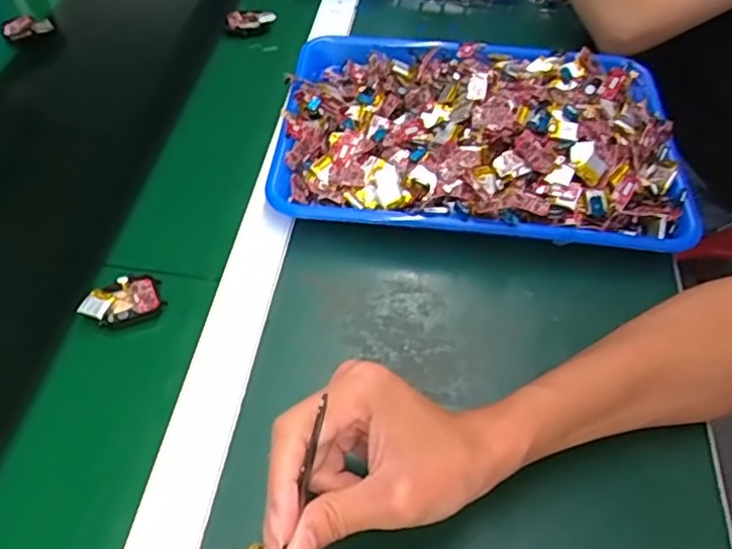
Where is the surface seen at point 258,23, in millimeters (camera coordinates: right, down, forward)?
(-116, -272, 699)

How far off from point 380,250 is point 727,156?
513mm

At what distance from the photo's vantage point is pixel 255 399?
1.390ft

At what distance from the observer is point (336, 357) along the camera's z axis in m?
0.447

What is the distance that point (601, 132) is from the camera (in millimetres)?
511

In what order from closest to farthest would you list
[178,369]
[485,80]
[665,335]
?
[665,335] < [178,369] < [485,80]

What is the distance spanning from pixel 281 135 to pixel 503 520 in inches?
13.36

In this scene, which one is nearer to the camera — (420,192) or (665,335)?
(665,335)

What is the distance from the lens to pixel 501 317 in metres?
0.477

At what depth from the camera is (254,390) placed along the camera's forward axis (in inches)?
16.83

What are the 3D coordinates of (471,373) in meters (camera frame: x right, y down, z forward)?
(0.070, 0.067, 0.443)

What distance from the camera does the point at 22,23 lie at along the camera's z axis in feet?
2.233

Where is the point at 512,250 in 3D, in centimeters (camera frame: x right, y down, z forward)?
(10.9, -1.8, 49.5)

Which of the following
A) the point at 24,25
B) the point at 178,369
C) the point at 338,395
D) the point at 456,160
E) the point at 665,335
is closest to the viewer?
the point at 338,395

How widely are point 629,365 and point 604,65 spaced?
0.355 metres

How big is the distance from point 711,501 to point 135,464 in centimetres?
35.2

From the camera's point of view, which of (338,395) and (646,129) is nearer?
(338,395)

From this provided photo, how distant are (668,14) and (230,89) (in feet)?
1.460

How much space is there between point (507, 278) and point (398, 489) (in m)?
0.237

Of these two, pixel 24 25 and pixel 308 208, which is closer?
pixel 308 208

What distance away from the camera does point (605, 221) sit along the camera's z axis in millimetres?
495

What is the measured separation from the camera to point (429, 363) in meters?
0.447

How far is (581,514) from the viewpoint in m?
0.387
